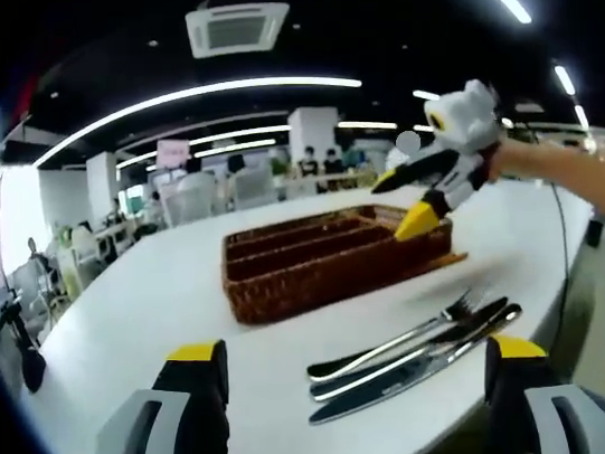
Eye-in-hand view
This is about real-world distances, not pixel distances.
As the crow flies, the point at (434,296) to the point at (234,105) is 4.6 m.
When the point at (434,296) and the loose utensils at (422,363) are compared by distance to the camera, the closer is the loose utensils at (422,363).
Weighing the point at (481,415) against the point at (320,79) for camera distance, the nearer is the point at (481,415).
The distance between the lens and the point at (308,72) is 3.0 m.
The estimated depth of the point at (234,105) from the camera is 3.9 m.
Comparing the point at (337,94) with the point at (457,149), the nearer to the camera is the point at (457,149).
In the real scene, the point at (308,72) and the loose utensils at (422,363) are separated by 3.8 m, point to point.
